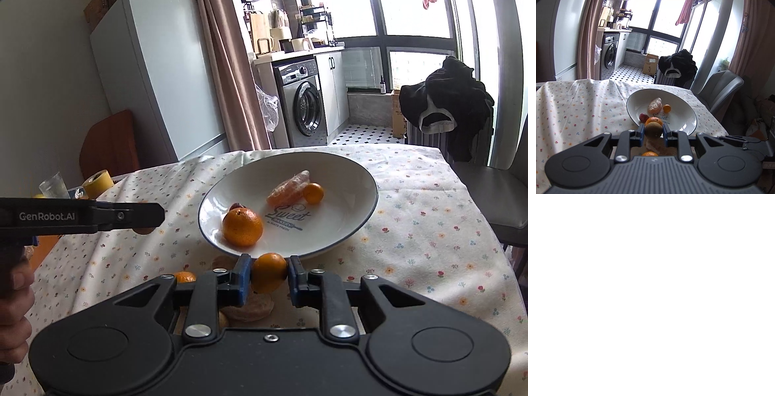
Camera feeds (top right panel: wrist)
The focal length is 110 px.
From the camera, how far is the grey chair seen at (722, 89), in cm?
96 centimetres
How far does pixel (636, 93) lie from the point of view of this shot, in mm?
332 millimetres
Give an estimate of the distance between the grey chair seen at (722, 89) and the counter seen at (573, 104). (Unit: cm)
116 centimetres
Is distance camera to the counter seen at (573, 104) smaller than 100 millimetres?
no
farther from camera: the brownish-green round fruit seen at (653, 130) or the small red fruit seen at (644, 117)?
the small red fruit
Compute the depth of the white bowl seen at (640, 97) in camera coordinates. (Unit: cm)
34 centimetres
